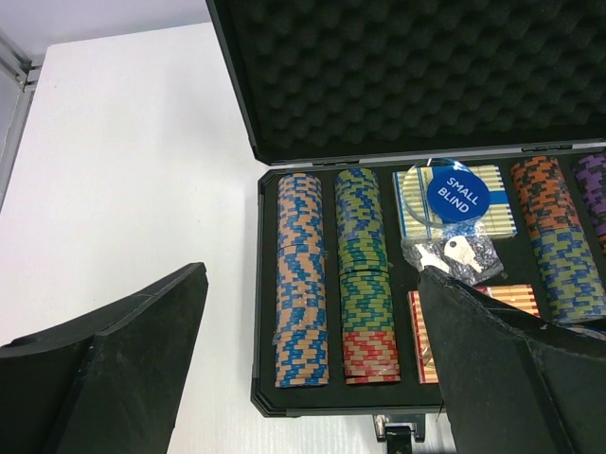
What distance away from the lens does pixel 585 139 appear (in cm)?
31.9

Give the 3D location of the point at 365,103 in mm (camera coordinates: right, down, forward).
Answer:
(48, -103, 306)

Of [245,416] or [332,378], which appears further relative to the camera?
[245,416]

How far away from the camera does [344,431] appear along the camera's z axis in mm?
299

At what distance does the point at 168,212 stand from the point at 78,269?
10.9 centimetres

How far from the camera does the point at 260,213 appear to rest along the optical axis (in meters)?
0.330

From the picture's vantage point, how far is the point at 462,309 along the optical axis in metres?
0.105

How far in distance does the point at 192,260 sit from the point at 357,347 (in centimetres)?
19.7

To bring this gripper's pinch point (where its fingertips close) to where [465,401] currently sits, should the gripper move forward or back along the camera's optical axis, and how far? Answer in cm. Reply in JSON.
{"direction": "back", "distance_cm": 4.6}

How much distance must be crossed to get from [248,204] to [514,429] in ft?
1.121

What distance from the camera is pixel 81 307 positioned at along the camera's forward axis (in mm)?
367

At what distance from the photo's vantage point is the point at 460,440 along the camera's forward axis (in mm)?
106

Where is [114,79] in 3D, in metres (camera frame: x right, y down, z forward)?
(-0.263, -0.201, 0.497)

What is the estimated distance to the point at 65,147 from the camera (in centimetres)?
45.6

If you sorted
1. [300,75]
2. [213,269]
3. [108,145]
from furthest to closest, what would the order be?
[108,145] > [213,269] > [300,75]

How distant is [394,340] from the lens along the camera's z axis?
272 millimetres

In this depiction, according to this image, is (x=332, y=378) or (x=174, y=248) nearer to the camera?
(x=332, y=378)

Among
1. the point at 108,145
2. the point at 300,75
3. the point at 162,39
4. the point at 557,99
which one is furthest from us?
the point at 162,39

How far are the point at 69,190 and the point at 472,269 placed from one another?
0.437 m

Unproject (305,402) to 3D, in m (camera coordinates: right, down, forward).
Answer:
(-0.002, 0.126, 0.264)

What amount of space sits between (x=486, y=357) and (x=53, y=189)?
0.490 m

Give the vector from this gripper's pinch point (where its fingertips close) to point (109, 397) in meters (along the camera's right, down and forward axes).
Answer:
(-0.045, 0.018, -0.069)

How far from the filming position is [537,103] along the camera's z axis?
12.05 inches

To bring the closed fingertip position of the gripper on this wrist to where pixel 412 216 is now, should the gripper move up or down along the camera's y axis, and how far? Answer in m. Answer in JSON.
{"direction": "up", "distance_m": 0.029}

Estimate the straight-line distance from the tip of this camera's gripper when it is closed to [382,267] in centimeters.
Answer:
14.9

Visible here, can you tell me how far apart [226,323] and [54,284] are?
19.4cm

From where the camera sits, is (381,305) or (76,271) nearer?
(381,305)
